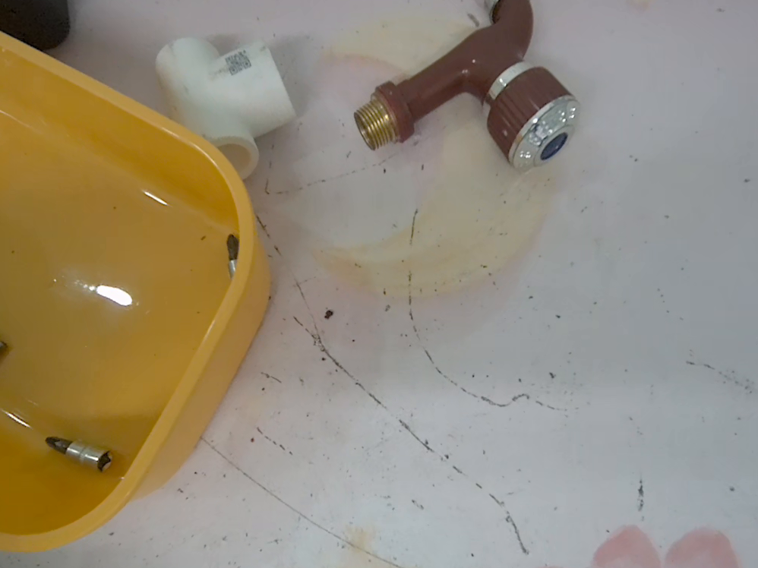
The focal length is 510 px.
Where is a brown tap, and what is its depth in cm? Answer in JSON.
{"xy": [486, 70], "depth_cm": 24.8}
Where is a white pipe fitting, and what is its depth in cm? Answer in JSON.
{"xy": [228, 98], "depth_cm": 24.3}
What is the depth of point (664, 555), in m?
0.230
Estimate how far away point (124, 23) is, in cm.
29.4
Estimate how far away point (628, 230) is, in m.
0.256
